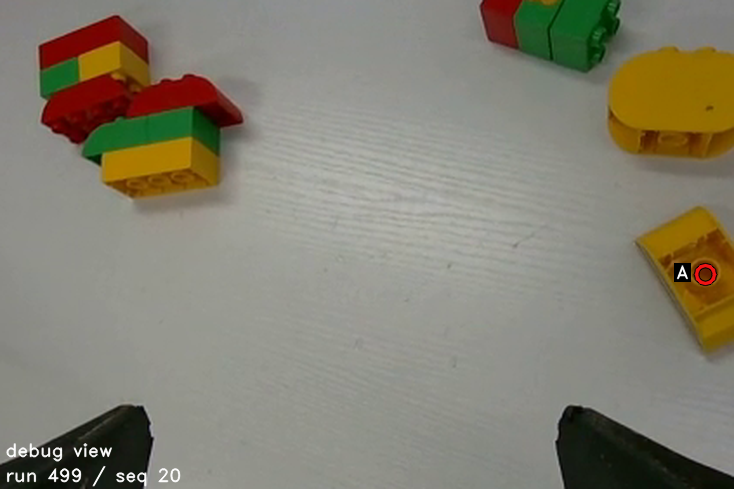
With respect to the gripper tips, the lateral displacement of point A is 16.1 cm to the right.
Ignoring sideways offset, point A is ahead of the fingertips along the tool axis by 14.0 cm.
